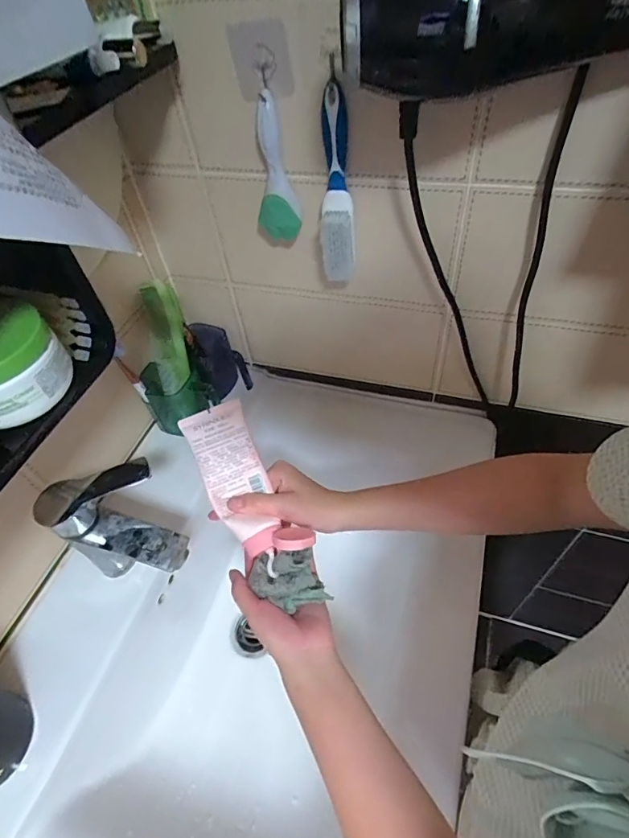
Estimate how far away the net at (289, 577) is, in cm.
43.1
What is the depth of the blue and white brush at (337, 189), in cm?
46.4
